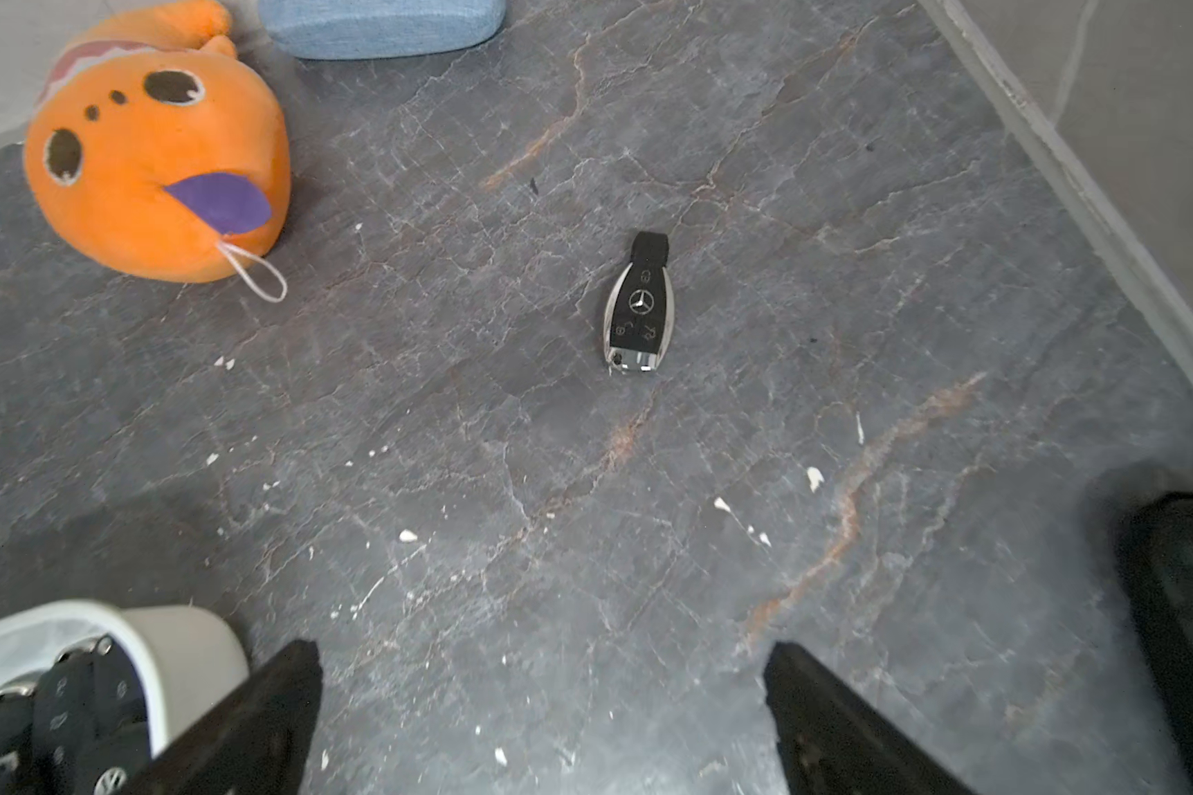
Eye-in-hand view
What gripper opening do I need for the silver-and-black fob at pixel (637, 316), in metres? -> 0.033 metres
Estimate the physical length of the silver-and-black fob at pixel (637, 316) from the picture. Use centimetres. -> 7.3 centimetres
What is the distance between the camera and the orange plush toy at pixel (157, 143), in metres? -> 0.204 metres
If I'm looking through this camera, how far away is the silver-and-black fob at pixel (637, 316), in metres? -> 0.243 metres
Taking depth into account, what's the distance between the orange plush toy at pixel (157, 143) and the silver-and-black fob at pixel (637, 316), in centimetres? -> 23.0 centimetres
